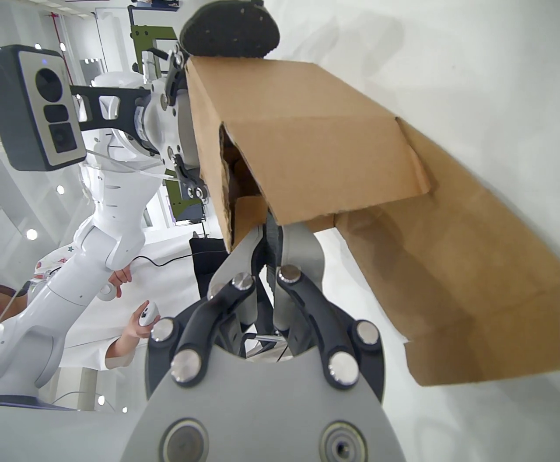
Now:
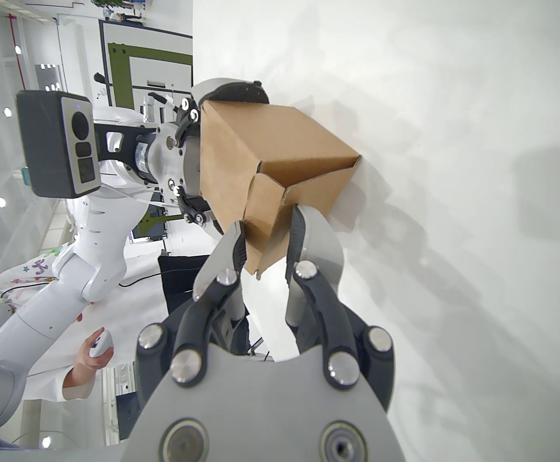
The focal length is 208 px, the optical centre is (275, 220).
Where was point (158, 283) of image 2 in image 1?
[190, 264]
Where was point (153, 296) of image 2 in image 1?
[187, 276]
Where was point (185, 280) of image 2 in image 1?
[215, 262]
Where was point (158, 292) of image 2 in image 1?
[190, 272]
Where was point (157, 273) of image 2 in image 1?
[189, 254]
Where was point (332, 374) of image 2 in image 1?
on the gripper
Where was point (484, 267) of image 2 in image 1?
out of view
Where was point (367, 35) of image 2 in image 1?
out of view
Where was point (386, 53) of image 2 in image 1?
out of view
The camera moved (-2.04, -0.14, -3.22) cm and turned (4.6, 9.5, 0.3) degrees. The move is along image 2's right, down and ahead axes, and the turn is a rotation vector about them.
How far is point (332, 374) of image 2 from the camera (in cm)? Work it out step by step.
Same point in image 1: it moves with the camera, so can't triangulate
Estimated depth ≈ 5.2 cm
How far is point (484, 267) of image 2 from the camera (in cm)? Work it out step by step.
Same point in image 1: out of view, so can't triangulate
Estimated depth ≈ 8.9 cm
